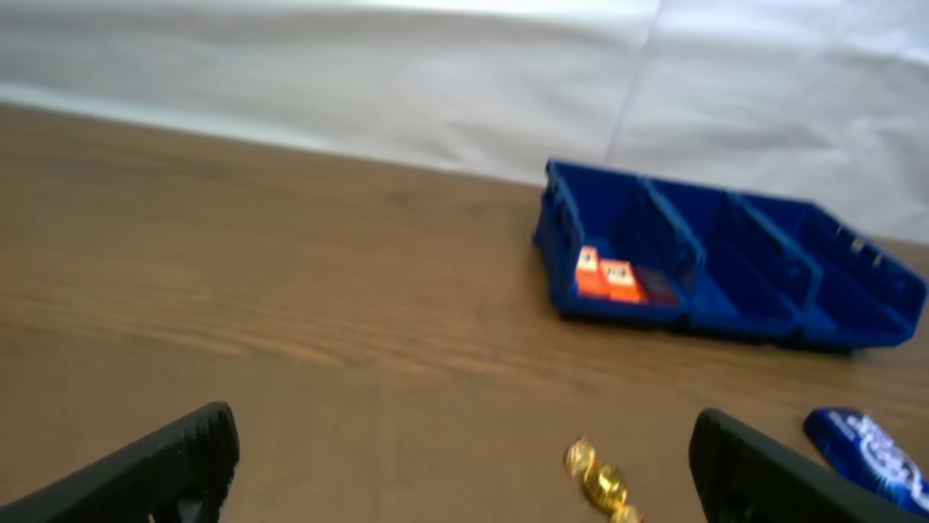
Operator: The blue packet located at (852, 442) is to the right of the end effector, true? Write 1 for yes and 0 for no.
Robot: 1
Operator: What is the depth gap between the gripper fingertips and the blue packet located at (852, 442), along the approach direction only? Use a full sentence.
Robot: Only counting the approach direction, the blue packet located at (852, 442) is forward of the fingertip plane by 15.8 centimeters.
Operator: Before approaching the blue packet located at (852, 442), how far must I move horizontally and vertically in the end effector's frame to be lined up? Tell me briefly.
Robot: Shift 24.2 centimeters to the right and 15.9 centimeters down.
